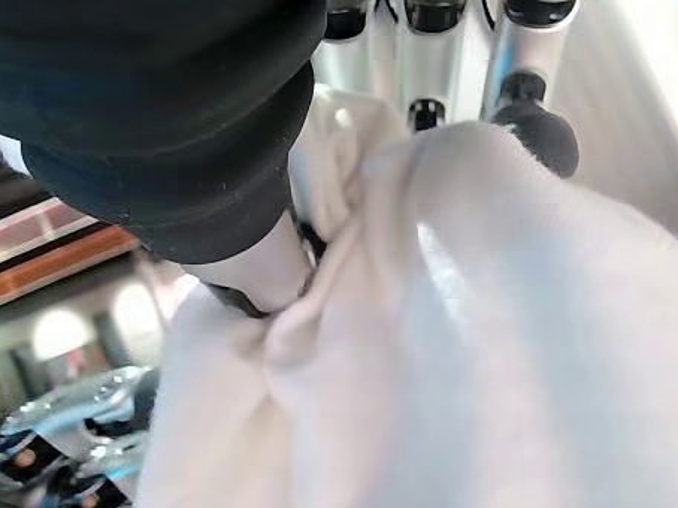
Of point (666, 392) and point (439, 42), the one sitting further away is point (439, 42).
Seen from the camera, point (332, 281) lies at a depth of 92 millimeters.
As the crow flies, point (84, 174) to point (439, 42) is 108 millimeters.
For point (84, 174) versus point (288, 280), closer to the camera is point (84, 174).
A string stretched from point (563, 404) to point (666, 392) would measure 15 millimeters.
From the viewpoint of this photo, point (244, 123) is 63 millimeters away.
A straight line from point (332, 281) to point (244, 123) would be 39 millimeters long.
